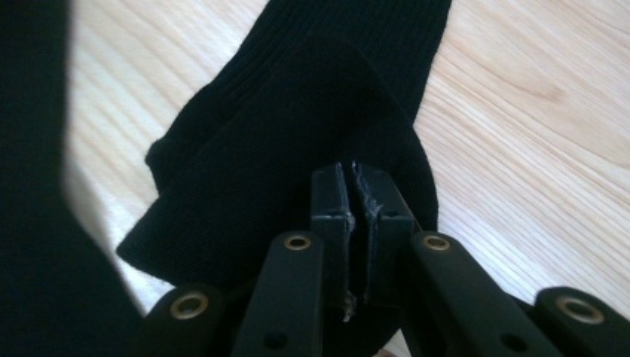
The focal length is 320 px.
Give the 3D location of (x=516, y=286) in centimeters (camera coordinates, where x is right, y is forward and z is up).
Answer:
(7.0, 11.0, -3.7)

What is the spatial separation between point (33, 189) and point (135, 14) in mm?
77

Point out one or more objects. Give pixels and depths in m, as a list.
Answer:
- shorter sock (297, 104): 0.104 m

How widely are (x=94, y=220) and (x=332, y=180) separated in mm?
79

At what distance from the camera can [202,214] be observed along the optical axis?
3.46 inches

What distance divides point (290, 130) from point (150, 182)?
0.050 metres

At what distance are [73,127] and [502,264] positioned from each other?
0.520ft

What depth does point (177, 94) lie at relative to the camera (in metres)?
0.120

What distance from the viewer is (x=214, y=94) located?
103 millimetres

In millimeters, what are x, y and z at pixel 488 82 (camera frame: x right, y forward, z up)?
(73, 134, 40)

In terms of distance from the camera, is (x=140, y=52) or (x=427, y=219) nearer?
(x=427, y=219)

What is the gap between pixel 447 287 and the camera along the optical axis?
0.190 feet

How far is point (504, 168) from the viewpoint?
0.123 metres

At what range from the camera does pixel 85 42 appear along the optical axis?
12.3cm

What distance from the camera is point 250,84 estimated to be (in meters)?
0.107

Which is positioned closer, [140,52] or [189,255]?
[189,255]

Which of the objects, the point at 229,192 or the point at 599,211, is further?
the point at 599,211

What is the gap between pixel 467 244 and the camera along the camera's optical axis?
4.45 inches
